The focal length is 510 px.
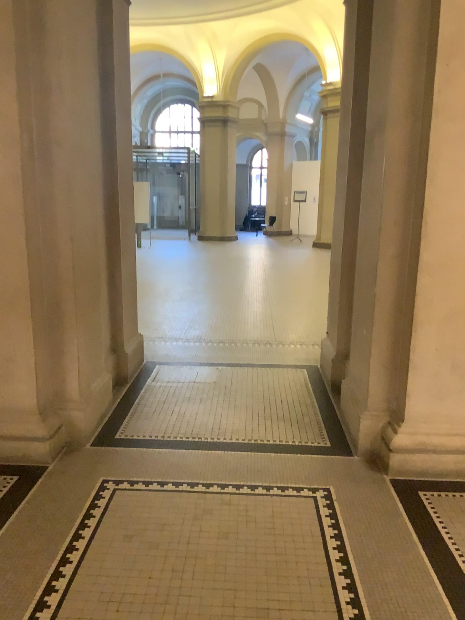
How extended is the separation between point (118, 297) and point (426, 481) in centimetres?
245

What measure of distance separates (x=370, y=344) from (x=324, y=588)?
140cm

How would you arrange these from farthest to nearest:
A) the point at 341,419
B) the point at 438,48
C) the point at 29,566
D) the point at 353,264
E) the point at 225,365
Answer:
the point at 225,365 → the point at 353,264 → the point at 341,419 → the point at 438,48 → the point at 29,566

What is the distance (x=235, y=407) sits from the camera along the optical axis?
3770mm

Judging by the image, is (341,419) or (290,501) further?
(341,419)

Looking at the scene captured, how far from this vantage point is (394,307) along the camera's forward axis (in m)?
2.94

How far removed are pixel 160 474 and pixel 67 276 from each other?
1286 millimetres

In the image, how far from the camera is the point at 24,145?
272 cm

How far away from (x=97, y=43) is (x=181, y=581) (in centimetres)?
297

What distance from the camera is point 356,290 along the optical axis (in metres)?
3.86

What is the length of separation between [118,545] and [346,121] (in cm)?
319

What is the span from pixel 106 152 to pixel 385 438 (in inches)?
99.8

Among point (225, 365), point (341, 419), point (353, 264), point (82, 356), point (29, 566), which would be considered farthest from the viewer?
point (225, 365)

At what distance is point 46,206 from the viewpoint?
2850 mm

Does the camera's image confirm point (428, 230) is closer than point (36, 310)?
Yes

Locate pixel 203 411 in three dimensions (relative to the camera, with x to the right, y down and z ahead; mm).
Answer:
(-201, 775, 3676)

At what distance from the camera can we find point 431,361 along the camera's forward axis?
282 centimetres

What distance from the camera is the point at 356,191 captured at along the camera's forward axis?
12.5ft

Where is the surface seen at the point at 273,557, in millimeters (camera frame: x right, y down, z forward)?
(180, 1086, 2201)

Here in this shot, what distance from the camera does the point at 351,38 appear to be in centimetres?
378

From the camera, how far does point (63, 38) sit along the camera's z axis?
2.88 m

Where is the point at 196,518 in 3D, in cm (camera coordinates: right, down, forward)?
(-17, 102, 245)

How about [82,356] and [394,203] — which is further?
[82,356]
